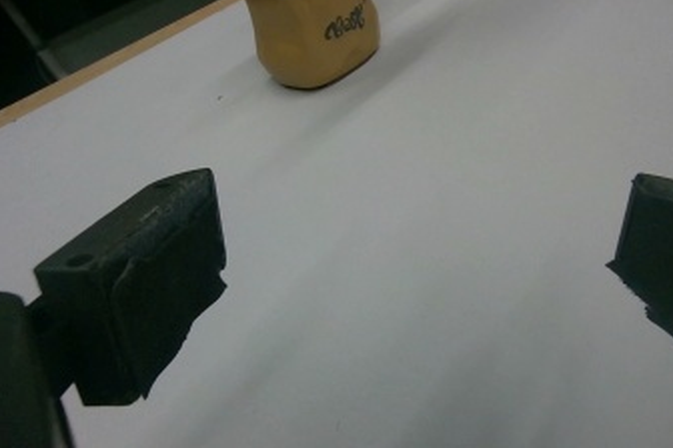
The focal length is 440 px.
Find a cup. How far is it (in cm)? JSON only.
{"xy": [309, 23], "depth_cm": 25.2}
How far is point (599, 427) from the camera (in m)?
0.12
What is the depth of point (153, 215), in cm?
7.5
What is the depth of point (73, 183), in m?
0.26
